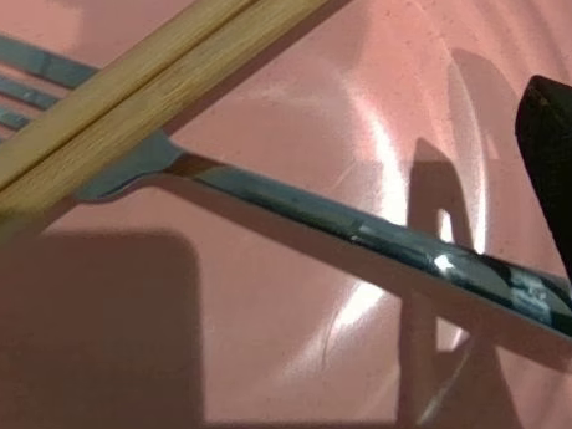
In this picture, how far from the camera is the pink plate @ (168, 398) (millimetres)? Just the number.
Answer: 159
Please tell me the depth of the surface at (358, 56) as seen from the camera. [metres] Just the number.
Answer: 0.164
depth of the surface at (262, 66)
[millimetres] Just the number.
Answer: 164
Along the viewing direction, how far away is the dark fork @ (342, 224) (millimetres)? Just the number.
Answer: 146
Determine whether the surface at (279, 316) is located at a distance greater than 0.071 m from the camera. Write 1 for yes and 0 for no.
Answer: 1
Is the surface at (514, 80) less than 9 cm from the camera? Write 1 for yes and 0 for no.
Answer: 0
